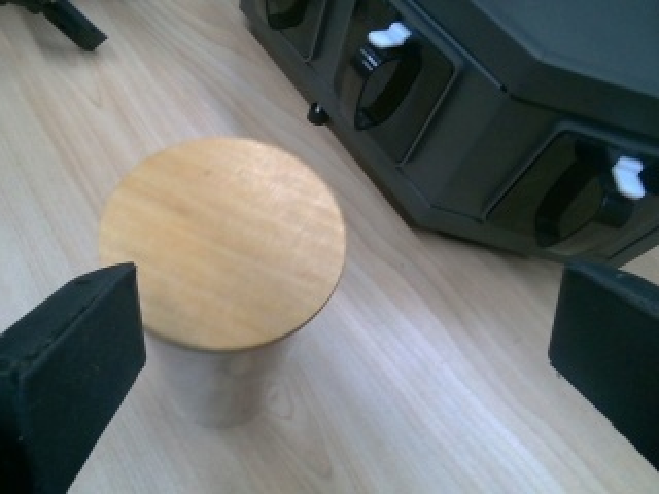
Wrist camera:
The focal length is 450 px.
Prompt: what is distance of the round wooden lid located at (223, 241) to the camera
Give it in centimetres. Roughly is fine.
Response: 12 cm

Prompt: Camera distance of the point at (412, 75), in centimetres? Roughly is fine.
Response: 25 cm

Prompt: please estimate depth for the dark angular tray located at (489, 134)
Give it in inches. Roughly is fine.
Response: 9 in

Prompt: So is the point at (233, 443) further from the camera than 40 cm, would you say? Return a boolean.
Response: False

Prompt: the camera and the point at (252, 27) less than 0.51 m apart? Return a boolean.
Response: True

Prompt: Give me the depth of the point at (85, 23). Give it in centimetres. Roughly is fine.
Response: 33 cm

